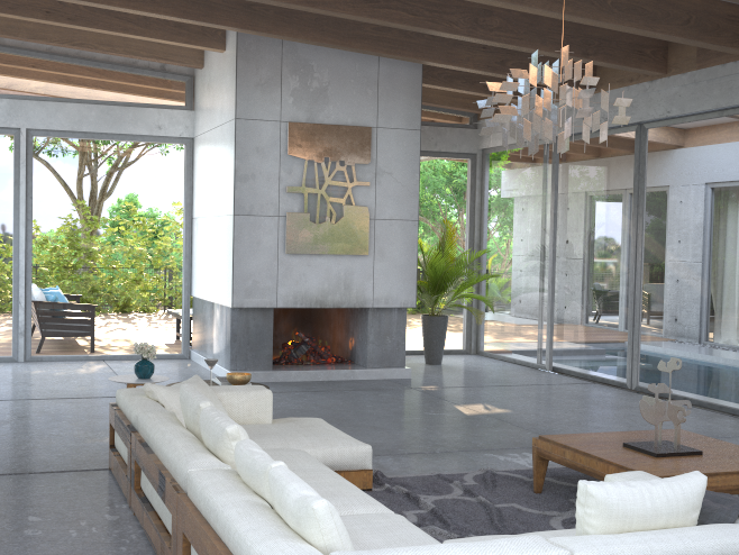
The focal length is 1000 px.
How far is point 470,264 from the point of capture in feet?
40.6

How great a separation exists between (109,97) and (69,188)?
46.2 inches

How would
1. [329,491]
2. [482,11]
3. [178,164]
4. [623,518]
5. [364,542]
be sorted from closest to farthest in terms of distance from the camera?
[623,518] → [364,542] → [329,491] → [482,11] → [178,164]

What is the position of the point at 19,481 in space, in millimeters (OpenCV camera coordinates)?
(-2070, 1206, 5798)

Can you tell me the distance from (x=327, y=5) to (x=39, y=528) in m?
5.20

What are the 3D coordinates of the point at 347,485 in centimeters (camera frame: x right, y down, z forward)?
(-10, 98, 468)

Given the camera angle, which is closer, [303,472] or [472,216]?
[303,472]

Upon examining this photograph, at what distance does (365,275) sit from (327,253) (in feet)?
1.66

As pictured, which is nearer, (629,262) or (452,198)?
(629,262)

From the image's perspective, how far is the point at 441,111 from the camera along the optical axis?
517 inches

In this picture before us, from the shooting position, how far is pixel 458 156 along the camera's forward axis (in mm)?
13258

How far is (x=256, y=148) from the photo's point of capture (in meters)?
10.1

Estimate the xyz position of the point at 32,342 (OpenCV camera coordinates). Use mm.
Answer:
(-3921, 750, 11408)

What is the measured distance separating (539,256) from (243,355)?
3.90 metres

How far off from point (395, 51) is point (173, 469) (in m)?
6.55

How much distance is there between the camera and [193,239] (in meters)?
11.9

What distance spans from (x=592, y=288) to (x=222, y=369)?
415 centimetres

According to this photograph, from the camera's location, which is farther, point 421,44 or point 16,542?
point 421,44

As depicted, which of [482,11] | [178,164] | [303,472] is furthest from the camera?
[178,164]

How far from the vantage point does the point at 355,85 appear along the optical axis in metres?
10.5

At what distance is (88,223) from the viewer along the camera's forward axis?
38.0 ft

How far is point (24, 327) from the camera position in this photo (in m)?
11.3

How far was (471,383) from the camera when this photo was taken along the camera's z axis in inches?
415
